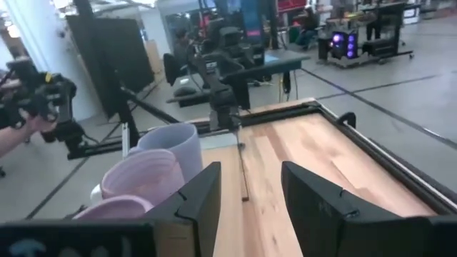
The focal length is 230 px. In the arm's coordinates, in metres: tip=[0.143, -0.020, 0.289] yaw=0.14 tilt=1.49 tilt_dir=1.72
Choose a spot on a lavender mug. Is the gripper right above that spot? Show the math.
Lavender mug: pixel (143, 175)
Going straight down, the gripper lands: below the image
Offset right in the image ≈ -0.132 m
Offset up in the image ≈ 0.148 m
Image right, in the arm's axes = (cos(yaw), sin(yaw)) = (cos(0.14), sin(0.14)) = (0.990, 0.140)
Image up, in the arm's axes = (-sin(yaw), cos(yaw)) = (-0.140, 0.990)
Move = offset right · image right + offset up · image up = -0.132 · (0.990, 0.140) + 0.148 · (-0.140, 0.990) = (-0.151, 0.128) m
Goal = tip + move = (0.143, -0.020) + (-0.151, 0.128) = (-0.008, 0.108) m
Distance to move = √((-0.151)² + 0.128²) = 0.198 m
Lined up (within 0.02 m)? 0.198 ≥ 0.02, so no
